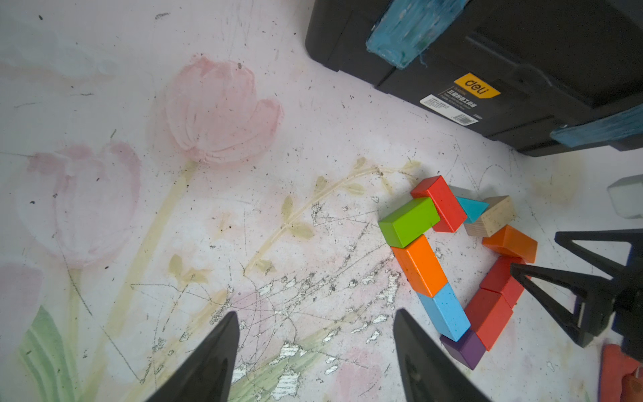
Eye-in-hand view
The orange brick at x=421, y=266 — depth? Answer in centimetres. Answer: It's about 24.8 cm away.
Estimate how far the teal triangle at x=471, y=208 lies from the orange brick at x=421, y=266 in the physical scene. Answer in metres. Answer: Roughly 0.101 m in a straight line.
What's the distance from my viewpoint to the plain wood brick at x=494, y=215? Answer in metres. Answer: It's about 0.287 m away.
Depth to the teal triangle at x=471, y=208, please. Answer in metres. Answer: About 0.277 m from the camera.
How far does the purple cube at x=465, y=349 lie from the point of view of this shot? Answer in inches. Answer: Approximately 10.0 in.
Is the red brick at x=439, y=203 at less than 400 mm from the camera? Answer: yep
